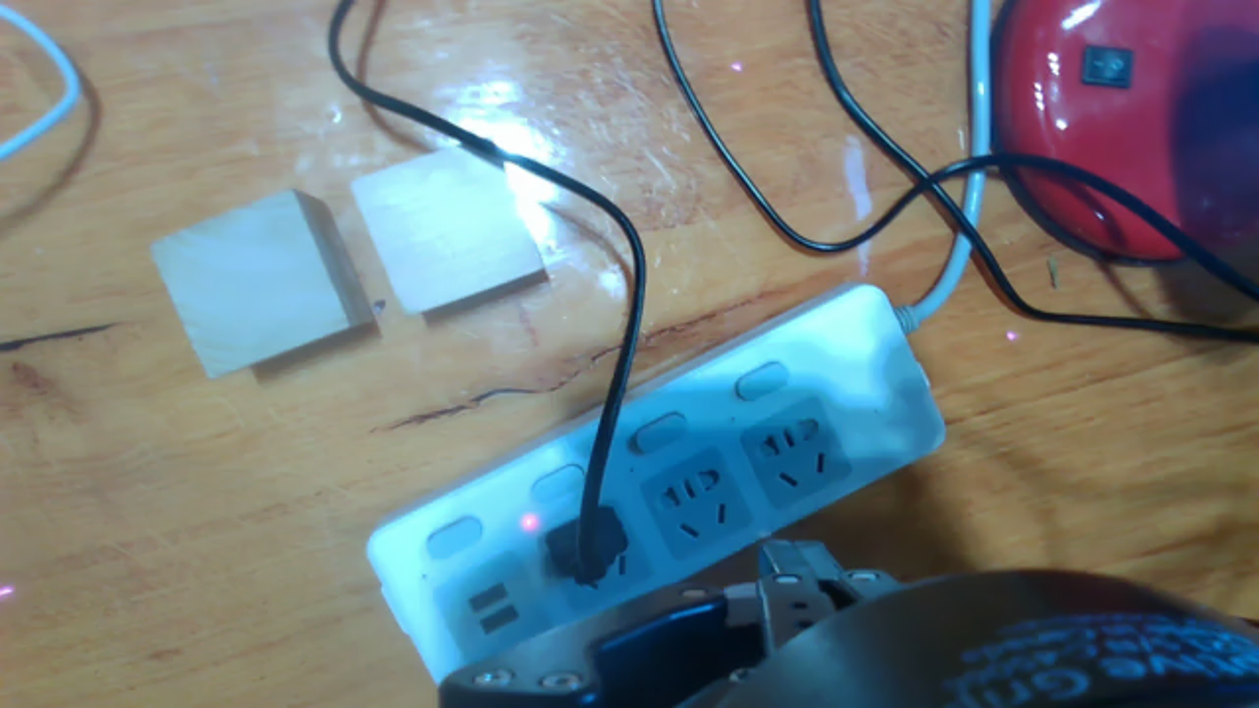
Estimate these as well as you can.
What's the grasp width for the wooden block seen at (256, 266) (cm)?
about 5.8 cm
